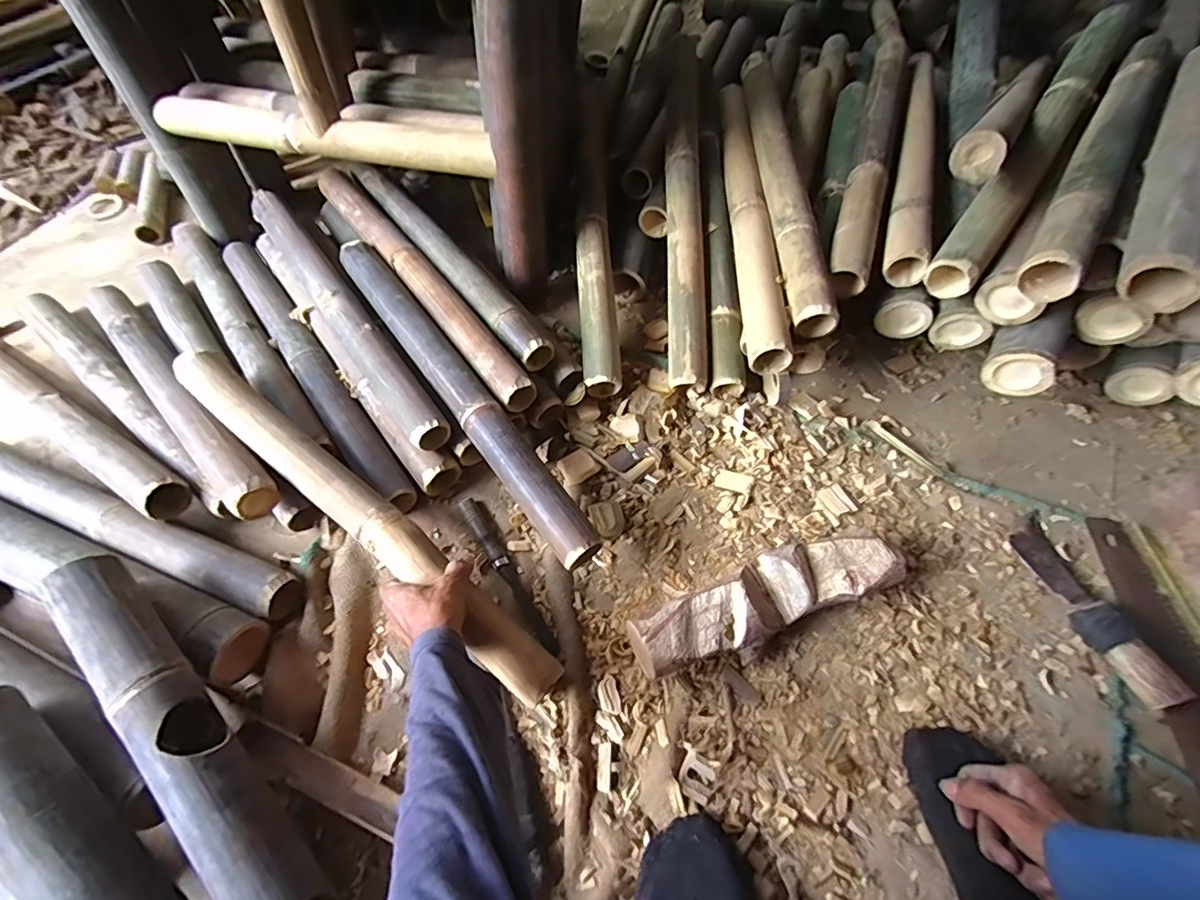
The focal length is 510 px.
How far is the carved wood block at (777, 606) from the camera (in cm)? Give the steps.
Edge pixels: (636, 659), (888, 544)
Real size ≈ 32.8 cm
Size in pixels = sqrt((888 - 636)^2 + (659 - 544)^2) = 277 px
Distance from the camera = focal length * real size / size in pixels = 510 * 32.8 / 277 = 60.4 cm
